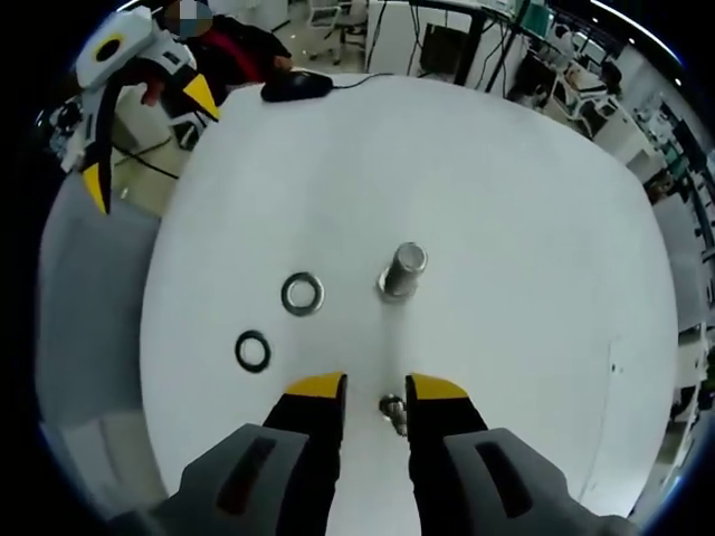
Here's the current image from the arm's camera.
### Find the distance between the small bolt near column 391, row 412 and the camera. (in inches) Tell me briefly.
Roughly 5.7 inches from the viewpoint.

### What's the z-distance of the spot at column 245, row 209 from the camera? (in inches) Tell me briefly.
8.1 inches.

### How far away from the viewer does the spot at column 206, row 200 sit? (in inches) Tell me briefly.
The depth is 8.2 inches.

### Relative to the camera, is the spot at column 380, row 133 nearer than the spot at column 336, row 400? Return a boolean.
False

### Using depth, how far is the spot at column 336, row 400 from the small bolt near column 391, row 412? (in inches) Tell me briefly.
Straight line: 3.4 inches.

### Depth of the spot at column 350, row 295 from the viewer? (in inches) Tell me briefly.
Estimated at 7.3 inches.

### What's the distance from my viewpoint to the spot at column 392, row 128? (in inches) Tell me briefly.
I'd say 9.6 inches.

